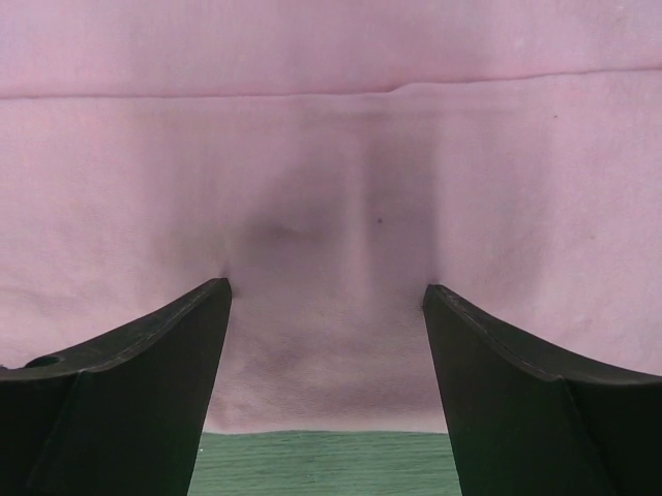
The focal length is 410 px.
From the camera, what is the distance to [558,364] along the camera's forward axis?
0.252ft

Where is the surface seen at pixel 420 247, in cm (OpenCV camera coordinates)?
(3.2, 0.0, 14.8)

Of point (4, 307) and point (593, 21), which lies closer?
point (593, 21)

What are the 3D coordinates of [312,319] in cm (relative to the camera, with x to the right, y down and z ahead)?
(-0.8, 2.8, 15.6)

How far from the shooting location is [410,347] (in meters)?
0.156

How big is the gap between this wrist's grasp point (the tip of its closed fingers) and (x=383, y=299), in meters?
0.022

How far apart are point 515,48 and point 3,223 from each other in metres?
0.195

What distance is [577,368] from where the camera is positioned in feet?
0.244

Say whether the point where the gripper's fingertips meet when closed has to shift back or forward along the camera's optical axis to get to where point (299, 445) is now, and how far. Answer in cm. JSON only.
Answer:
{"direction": "forward", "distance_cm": 2.0}

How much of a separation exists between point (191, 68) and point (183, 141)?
0.081ft

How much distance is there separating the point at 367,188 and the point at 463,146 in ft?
0.119

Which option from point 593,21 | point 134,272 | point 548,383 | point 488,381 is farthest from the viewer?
point 134,272

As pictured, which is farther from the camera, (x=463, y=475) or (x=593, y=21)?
(x=593, y=21)

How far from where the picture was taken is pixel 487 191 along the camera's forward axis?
0.468 ft

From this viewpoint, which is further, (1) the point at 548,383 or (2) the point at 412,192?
(2) the point at 412,192

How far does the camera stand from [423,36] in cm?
13.3

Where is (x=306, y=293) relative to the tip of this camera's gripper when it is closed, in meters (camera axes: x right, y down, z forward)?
(-0.007, 0.000, 0.004)

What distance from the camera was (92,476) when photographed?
72mm

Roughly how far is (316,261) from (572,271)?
94mm

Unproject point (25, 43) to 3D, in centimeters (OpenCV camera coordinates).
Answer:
(-10.6, -7.0, 13.9)

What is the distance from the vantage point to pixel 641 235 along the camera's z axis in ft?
0.470

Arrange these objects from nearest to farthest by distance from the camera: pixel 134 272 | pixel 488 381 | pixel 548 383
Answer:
pixel 548 383 → pixel 488 381 → pixel 134 272

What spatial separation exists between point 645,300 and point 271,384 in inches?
5.73

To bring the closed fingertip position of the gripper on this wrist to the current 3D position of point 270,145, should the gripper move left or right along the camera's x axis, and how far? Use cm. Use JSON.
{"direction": "left", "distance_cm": 1.9}

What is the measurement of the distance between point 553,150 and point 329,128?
0.078m

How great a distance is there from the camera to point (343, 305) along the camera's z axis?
15.4 cm

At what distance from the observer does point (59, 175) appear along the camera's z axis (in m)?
0.148
